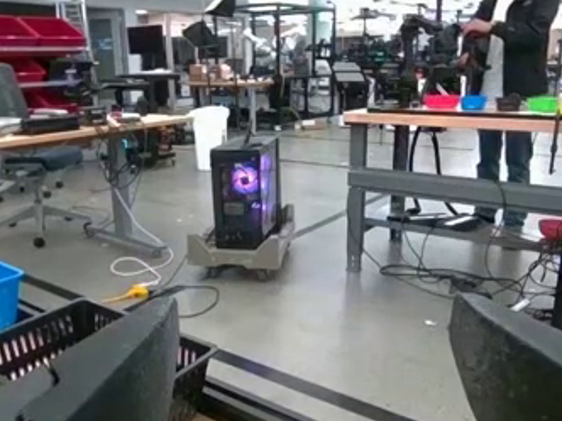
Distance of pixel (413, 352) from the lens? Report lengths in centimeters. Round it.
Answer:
185 centimeters
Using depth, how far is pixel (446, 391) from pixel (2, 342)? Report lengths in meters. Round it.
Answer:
1.49 meters
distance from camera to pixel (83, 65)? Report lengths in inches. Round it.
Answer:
137 inches
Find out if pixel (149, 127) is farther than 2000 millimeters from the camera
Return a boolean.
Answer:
true
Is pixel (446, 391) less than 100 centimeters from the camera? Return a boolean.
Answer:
false
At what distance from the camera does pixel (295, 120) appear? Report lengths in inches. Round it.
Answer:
188 inches
